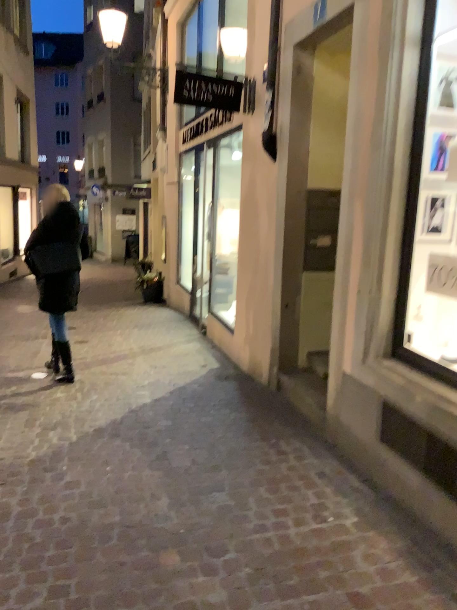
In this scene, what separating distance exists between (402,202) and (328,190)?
1347 mm

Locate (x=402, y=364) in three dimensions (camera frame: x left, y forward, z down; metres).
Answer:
(-0.92, 2.65, 0.35)

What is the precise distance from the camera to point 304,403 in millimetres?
3697

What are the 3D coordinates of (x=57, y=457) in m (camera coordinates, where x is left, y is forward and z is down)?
(1.00, 2.96, 0.93)

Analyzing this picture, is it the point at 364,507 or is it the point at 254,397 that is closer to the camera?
the point at 364,507

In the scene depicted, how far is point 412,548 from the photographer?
6.97ft

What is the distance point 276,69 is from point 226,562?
11.6ft

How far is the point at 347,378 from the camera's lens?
3.13 m

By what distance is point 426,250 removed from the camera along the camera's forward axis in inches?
111

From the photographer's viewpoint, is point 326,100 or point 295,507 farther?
point 326,100

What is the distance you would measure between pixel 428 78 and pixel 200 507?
245cm

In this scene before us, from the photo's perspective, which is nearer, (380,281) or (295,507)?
(295,507)

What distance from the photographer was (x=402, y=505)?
8.06ft

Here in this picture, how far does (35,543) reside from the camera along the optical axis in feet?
7.12

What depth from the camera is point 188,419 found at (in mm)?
3539

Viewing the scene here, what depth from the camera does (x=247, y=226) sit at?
188 inches

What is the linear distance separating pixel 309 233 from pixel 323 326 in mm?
778

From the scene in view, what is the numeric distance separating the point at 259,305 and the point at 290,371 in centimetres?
66

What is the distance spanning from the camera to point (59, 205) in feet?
14.1

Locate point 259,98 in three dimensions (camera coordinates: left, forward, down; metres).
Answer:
(-0.27, 4.32, -1.72)

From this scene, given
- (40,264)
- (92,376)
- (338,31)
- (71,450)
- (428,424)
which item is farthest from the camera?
(92,376)

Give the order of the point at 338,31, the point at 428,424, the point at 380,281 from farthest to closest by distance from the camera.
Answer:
the point at 338,31, the point at 380,281, the point at 428,424

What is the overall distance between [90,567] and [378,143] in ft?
7.95
